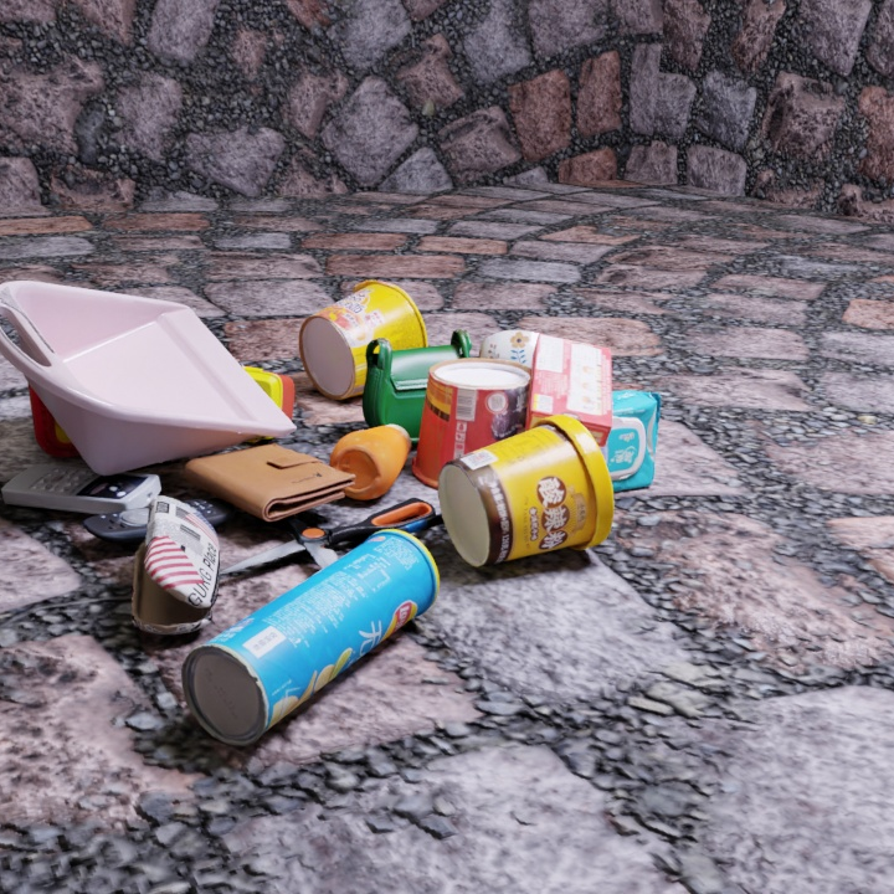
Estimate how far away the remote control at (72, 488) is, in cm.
106.2
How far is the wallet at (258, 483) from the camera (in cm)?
105.4
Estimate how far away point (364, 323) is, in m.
1.349
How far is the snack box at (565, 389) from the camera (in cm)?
108.2
